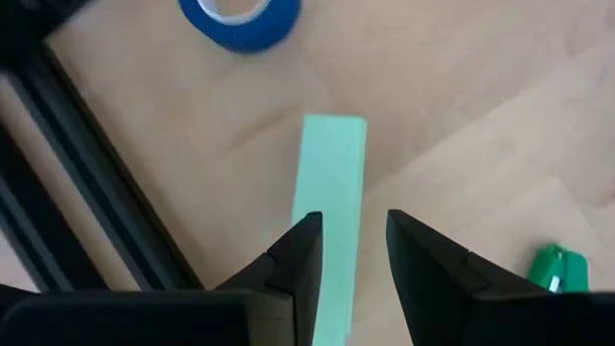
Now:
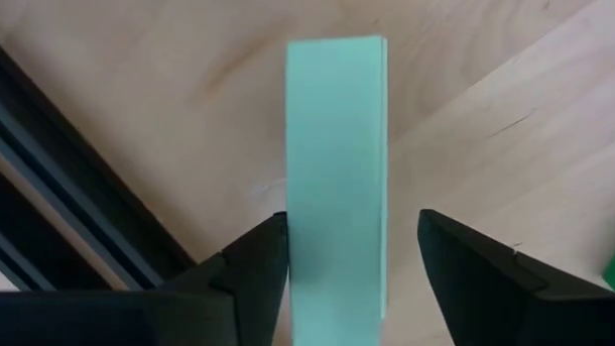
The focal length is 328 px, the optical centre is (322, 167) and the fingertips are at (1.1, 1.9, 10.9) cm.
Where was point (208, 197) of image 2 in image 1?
[222, 228]
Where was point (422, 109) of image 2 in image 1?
[386, 169]
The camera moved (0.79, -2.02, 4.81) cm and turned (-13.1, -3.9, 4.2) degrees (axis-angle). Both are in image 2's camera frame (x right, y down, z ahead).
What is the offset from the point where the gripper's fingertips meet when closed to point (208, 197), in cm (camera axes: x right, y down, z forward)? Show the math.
In image 1: (222, 228)
Lens distortion: small
Corrected for the turn = (222, 228) rotated by (13.1, 3.9, -4.2) degrees = (249, 158)
Shift in x = 249 - 208 = 41 px
Pixels from centre = 249 - 322 = -73 px
Depth = (focal length · move right - pixels from centre · move ahead) / shift = (328 · 0.79 - (-73) · 4.81) / 41 = (259.12 - (-351.13)) / 41 = 610.25 / 41 = 14.9 cm
Right of the camera = (x - centre x) · depth / focal length = (208 - 322) · 14.9 / 328 = -5.2 cm
Down from the camera = (y - centre y) · depth / focal length = (197 - 167) · 14.9 / 328 = 1.4 cm
From the fingertips = (right, down, depth) - fingertips = (-5.2, 1.4, 14.9) - (1.1, 1.9, 10.9) = (-6.3, -0.5, 4.0) cm
Is that point where the fingertips would close? no
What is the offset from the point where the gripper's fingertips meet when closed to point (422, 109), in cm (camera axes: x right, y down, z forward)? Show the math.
In image 1: (386, 169)
Lens distortion: small
Corrected for the turn = (386, 169) rotated by (13.1, 3.9, -4.2) degrees = (409, 86)
Shift in y = 86 - 109 = -23 px
Pixels from centre = 86 - 167 = -81 px
Depth = (focal length · move down - pixels from centre · move ahead) / shift = (328 · (-2.02) - (-81) · 4.81) / (-23) = (-662.56 - (-389.61)) / (-23) = -272.95 / (-23) = 11.9 cm
Right of the camera = (x - centre x) · depth / focal length = (422 - 322) · 11.9 / 328 = 3.6 cm
Down from the camera = (y - centre y) · depth / focal length = (109 - 167) · 11.9 / 328 = -2.1 cm
From the fingertips = (right, down, depth) - fingertips = (3.6, -2.1, 11.9) - (1.1, 1.9, 10.9) = (2.5, -4.0, 1.0) cm
Is that point where the fingertips would close? no
